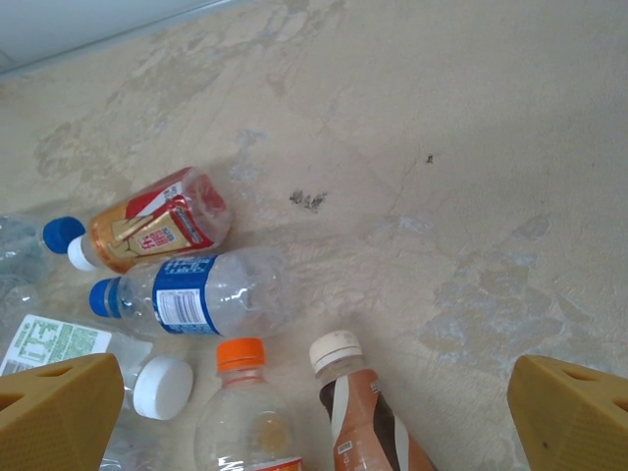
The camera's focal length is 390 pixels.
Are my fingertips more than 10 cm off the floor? yes
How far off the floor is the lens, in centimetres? 26.4 cm
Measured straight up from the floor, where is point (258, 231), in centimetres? 0.0 cm
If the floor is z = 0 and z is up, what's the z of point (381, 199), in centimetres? 0.0 cm
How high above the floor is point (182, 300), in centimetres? 5.7 cm
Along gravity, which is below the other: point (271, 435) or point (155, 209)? point (271, 435)
